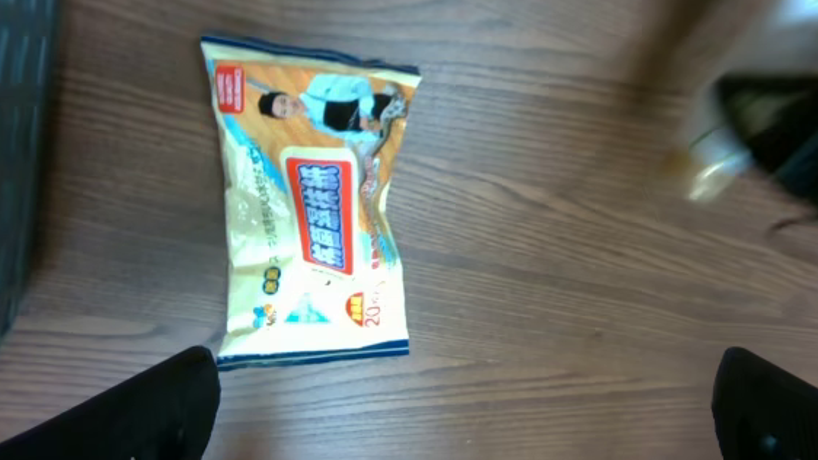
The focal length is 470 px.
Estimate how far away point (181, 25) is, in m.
0.30
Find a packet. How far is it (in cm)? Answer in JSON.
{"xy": [312, 104], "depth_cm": 29.3}
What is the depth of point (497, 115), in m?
0.38
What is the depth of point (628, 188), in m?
0.43
